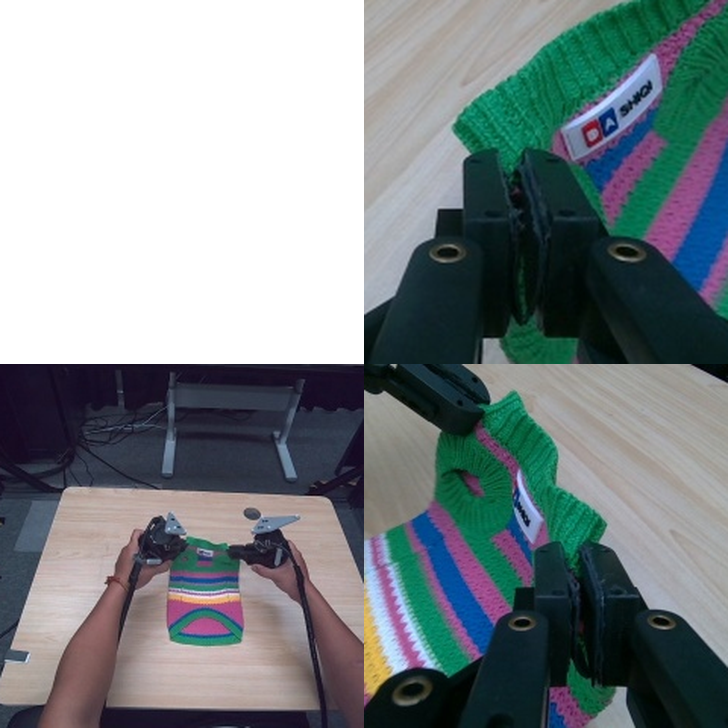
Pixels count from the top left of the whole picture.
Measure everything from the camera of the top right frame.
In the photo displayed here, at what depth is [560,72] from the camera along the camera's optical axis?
11.7 cm

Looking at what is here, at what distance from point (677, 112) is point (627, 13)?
0.06m

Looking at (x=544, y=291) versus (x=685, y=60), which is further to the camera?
(x=685, y=60)

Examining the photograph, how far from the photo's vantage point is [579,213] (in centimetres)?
7.9

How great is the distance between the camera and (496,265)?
0.260 feet

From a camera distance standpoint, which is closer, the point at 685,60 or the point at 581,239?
the point at 581,239

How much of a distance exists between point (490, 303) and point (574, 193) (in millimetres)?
26

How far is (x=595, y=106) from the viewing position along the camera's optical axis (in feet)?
0.42

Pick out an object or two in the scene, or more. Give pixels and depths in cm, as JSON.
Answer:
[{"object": "white label", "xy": [609, 120], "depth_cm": 13.3}]

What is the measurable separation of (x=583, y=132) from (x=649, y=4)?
4.5cm

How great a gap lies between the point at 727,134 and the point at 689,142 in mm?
19

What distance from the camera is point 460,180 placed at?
0.663 ft

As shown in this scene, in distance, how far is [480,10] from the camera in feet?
0.86

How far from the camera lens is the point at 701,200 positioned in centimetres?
18.3

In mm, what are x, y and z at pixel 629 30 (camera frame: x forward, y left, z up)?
(137, -25, 46)

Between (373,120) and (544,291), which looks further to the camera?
(373,120)

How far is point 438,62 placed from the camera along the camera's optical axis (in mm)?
241

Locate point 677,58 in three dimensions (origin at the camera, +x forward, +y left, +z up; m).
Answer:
(0.148, -0.042, 0.040)
